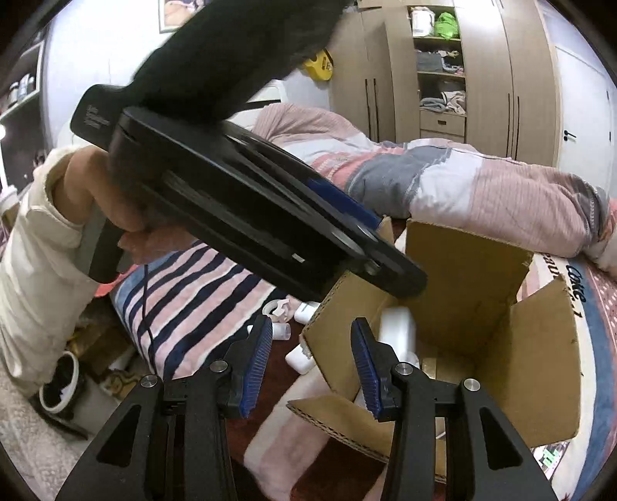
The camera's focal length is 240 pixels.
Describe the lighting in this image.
Bright and fairly even indoors

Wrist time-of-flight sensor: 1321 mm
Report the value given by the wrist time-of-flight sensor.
1321 mm

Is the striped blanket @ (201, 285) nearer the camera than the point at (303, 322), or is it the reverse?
The point at (303, 322).

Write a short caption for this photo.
A person holds a black gripper device near an open cardboard box on a bed in a bedroom.

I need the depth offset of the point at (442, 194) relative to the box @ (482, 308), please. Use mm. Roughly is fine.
Around 288 mm.

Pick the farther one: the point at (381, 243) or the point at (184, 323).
The point at (184, 323).

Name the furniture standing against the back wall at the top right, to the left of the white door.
It is a tall wardrobe with pale doors and some open shelves.

